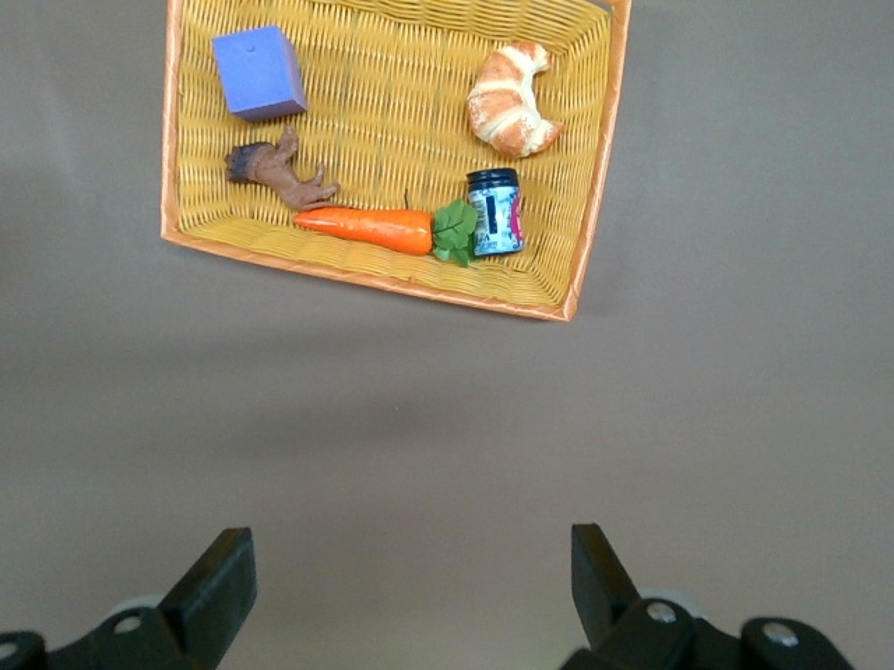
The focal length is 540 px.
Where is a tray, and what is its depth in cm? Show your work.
Pixel: (389, 66)
Opposite edges: (163, 142), (608, 161)
Size in the image = √((608 − 163)² + (161 − 142)²) = 445 px
True size ≈ 39.1 cm
Depth = focal length × true size / size in the image = 540 × 39.1 / 445 = 47.4 cm
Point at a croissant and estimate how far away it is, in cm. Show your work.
Pixel: (504, 115)
Opposite edges: (504, 47), (521, 157)
Size in the image = √((521 − 504)² + (157 − 47)²) = 111 px
True size ≈ 9.6 cm
Depth = focal length × true size / size in the image = 540 × 9.6 / 111 = 46.7 cm
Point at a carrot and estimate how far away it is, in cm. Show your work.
Pixel: (401, 231)
Opposite edges: (295, 215), (431, 234)
Size in the image = √((431 − 295)² + (234 − 215)²) = 137 px
True size ≈ 13.7 cm
Depth = focal length × true size / size in the image = 540 × 13.7 / 137 = 54.0 cm
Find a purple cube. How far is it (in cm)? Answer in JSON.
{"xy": [256, 59], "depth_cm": 46.4}
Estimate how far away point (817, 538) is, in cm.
57.3
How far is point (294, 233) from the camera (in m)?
0.532
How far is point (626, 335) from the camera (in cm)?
54.8
